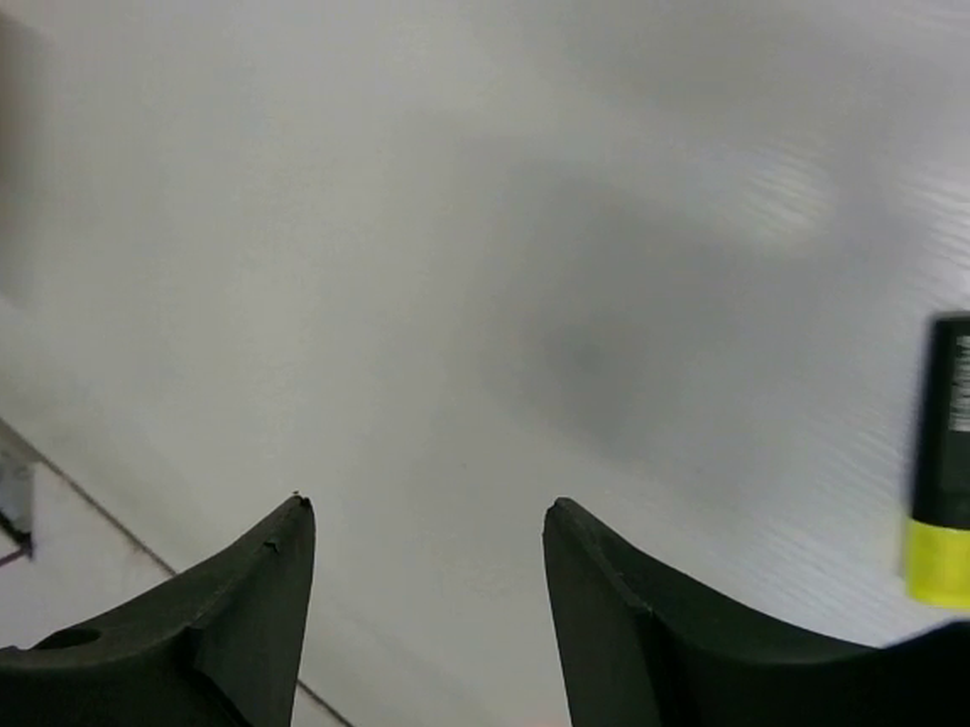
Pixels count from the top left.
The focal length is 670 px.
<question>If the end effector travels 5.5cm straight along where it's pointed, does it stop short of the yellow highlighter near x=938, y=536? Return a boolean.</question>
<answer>False</answer>
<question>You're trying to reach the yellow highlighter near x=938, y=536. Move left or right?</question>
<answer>Confirmed: right.</answer>
